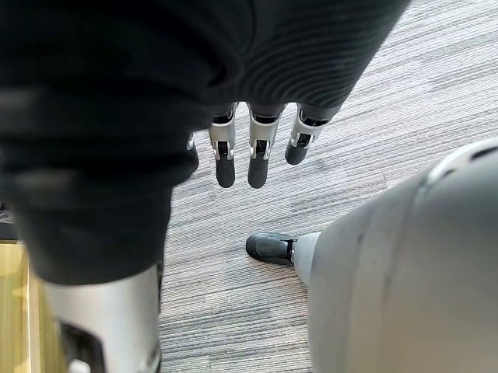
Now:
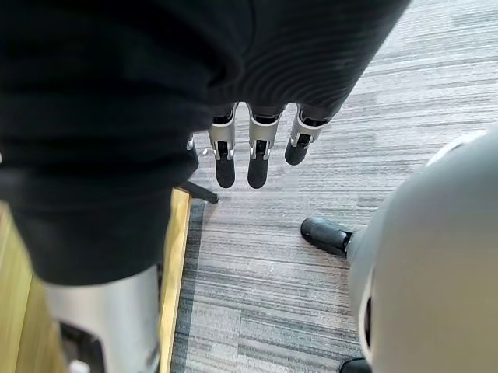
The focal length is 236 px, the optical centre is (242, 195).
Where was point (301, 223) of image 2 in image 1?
[245, 243]
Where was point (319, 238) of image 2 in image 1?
[265, 254]
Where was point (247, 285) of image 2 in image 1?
[208, 325]
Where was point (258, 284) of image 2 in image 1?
[219, 320]
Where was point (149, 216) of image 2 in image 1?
on the gripper
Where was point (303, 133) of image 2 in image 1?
on the gripper
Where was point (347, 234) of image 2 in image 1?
[288, 242]
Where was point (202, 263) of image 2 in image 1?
hidden
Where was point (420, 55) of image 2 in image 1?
hidden
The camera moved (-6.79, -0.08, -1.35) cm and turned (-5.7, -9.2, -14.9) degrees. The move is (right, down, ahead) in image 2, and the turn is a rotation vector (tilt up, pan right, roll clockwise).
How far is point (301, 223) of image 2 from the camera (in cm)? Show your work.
Match in image 1: (245, 243)
Lens distortion: small
Without the rotation = (245, 243) rotated by (5.7, 9.2, 14.9) degrees = (273, 224)
Shift in x = 273 - 301 = -28 px
Pixels from centre = 273 - 242 = 31 px
Depth = (focal length × move right - pixels from centre × move ahead) / shift = (236 × (-6.79) - 31 × (-1.35)) / (-28) = (-1602.44 - (-41.85)) / (-28) = -1560.59 / (-28) = 55.7 cm
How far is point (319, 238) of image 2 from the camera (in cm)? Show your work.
Match in image 1: (265, 254)
Lens distortion: small
Without the rotation = (265, 254) rotated by (5.7, 9.2, 14.9) degrees = (290, 240)
Shift in x = 290 - 319 = -29 px
Pixels from centre = 290 - 242 = 48 px
Depth = (focal length × move right - pixels from centre × move ahead) / shift = (236 × (-6.79) - 48 × (-1.35)) / (-29) = (-1602.44 - (-64.8)) / (-29) = -1537.64 / (-29) = 53.0 cm
